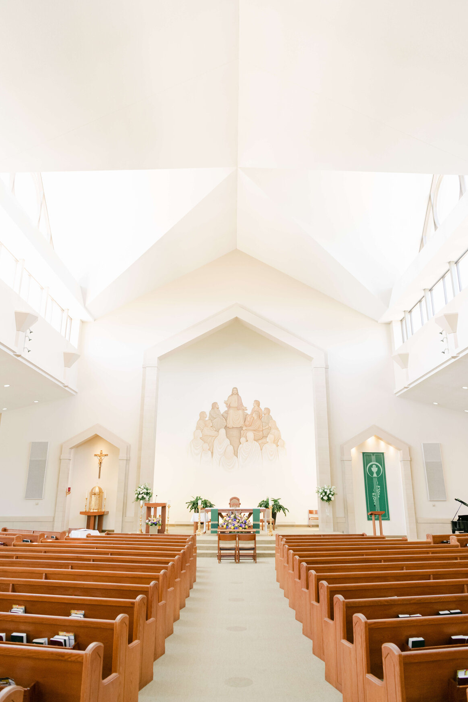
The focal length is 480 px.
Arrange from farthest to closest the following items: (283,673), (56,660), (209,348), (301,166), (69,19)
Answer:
(209,348) → (301,166) → (69,19) → (283,673) → (56,660)

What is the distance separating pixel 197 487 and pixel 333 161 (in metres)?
11.5

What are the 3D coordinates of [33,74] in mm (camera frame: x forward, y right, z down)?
(5353, -2267, -3119)

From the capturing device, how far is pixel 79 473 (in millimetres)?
13864

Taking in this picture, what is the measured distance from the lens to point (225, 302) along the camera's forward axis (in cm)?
1401

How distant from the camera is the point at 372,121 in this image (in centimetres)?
622

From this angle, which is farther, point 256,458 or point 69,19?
point 256,458

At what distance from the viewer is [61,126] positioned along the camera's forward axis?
6109 millimetres

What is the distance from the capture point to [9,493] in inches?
480

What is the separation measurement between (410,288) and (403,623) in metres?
9.42

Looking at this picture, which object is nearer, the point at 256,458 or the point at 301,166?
the point at 301,166

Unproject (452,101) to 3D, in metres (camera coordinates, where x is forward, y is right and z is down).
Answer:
(5.51, 2.54, -2.91)

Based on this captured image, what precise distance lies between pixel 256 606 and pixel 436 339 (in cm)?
671

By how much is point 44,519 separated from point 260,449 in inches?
273

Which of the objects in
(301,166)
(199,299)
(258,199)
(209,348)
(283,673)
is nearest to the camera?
(283,673)

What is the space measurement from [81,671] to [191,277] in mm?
12680

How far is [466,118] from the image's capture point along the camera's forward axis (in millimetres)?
5671

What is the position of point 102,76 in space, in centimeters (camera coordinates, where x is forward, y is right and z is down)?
(567, -158, -329)

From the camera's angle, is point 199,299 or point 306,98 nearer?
point 306,98

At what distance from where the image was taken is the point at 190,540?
7.45 metres

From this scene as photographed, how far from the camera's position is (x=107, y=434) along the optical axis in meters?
12.8

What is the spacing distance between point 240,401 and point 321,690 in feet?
42.2

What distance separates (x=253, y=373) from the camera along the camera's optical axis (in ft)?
54.4
